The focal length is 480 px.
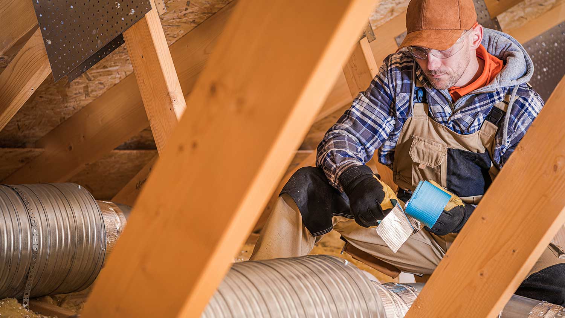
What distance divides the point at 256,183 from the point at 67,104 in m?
2.32

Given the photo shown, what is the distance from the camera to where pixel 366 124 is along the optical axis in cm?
175

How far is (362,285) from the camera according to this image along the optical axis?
3.97ft

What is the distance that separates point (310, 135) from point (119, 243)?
2.91 metres

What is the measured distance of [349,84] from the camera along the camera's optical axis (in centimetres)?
230

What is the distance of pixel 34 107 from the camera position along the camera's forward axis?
250 centimetres

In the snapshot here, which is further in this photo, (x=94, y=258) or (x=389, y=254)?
(x=94, y=258)

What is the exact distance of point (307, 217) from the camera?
5.12ft

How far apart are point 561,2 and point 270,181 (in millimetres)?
3160

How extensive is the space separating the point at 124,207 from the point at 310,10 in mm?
1917

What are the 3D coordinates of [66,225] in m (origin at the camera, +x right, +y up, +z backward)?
(-0.86, -0.26, -1.90)

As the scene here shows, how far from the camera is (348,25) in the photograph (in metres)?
0.53

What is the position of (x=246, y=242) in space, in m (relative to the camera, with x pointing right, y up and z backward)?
(-0.25, -0.58, -3.37)

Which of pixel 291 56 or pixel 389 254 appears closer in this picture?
pixel 291 56

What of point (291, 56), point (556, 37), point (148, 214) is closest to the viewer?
point (291, 56)

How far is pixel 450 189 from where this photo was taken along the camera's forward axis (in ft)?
5.64

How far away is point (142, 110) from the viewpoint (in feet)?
8.16

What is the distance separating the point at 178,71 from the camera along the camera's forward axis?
8.01 feet

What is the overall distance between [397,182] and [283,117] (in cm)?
141

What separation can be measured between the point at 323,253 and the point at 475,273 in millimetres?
2237

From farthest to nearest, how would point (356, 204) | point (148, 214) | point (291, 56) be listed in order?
point (356, 204), point (148, 214), point (291, 56)

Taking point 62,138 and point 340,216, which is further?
point 62,138

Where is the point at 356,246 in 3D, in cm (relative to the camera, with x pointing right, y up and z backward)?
(27, -31, -171)
